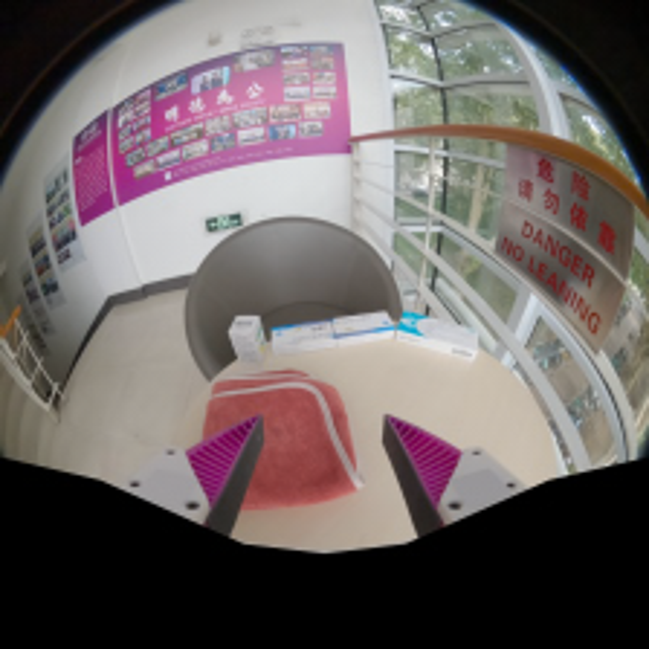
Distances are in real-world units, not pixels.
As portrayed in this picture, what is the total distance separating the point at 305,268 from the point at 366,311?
30.9 centimetres

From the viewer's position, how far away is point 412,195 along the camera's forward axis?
2104mm

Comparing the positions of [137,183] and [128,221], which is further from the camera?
[128,221]

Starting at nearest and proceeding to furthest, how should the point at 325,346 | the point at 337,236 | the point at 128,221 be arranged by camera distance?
the point at 325,346 < the point at 337,236 < the point at 128,221

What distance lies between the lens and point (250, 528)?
0.689 feet

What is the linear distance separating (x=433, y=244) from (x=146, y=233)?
2972 mm

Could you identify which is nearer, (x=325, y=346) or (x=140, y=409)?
(x=325, y=346)

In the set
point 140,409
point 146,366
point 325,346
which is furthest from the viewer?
point 146,366

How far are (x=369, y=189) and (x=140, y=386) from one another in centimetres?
233.9

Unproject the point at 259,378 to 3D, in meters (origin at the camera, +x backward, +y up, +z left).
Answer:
(-0.342, -0.076, 0.092)

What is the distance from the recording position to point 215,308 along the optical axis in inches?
34.92

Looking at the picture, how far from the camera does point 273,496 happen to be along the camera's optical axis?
0.210 m

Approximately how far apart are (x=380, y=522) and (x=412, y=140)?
2502 millimetres

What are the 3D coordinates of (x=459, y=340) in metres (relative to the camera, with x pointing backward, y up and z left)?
(-0.407, -0.030, -0.239)

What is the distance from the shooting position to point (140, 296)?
7.208 ft

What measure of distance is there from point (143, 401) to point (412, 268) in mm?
2777

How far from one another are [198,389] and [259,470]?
1272mm

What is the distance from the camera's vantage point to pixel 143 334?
68.31 inches

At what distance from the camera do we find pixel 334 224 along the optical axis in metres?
1.008

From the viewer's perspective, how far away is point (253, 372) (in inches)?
16.22

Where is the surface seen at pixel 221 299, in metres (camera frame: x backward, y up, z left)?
(-0.911, 0.091, 0.394)

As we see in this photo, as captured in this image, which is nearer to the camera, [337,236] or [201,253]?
[337,236]

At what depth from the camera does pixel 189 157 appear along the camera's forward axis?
1534 millimetres
